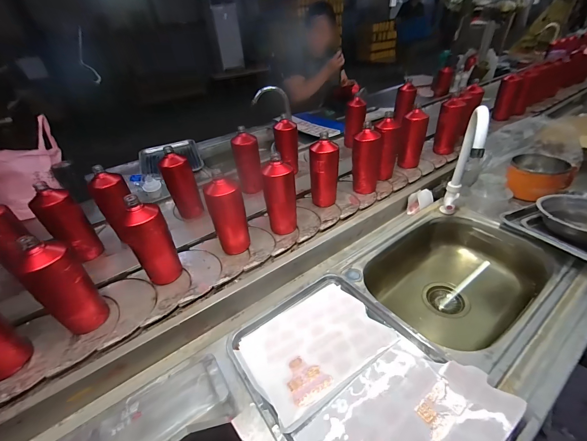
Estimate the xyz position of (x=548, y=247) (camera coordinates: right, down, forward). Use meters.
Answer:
(0.598, 0.062, 0.646)

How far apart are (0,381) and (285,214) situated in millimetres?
626

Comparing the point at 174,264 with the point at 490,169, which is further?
the point at 490,169

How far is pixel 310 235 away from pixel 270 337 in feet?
0.969

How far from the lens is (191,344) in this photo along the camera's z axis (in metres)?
0.568

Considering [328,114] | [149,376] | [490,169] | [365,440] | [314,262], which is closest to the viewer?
[365,440]

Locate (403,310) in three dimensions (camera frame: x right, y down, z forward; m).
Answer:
(0.307, 0.249, 0.769)

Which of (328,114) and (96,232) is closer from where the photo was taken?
(96,232)

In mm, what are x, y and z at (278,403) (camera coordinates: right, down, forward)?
(-24, 287, 433)

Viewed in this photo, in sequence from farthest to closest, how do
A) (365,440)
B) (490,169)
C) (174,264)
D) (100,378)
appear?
(490,169) > (174,264) > (100,378) > (365,440)

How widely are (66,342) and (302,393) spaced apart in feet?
1.554

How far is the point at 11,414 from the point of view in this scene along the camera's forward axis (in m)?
0.430

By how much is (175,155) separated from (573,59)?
2.304 m

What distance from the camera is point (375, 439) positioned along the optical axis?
15.63 inches

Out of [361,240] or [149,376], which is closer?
[149,376]

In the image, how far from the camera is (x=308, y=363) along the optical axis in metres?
0.483

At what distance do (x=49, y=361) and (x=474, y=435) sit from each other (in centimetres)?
71.2

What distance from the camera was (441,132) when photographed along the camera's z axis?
1069 millimetres

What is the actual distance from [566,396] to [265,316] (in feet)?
3.549

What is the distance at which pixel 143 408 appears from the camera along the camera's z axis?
16.44 inches

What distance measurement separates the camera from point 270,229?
0.782 meters

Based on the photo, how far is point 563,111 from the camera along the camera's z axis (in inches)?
69.27

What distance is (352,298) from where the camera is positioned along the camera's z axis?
1.909ft
